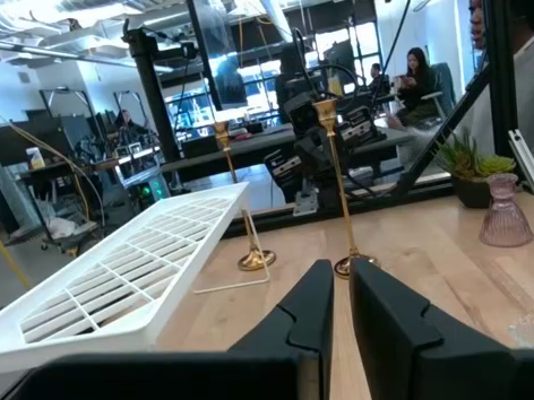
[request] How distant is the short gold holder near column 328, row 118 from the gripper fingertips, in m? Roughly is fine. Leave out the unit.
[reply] 0.40
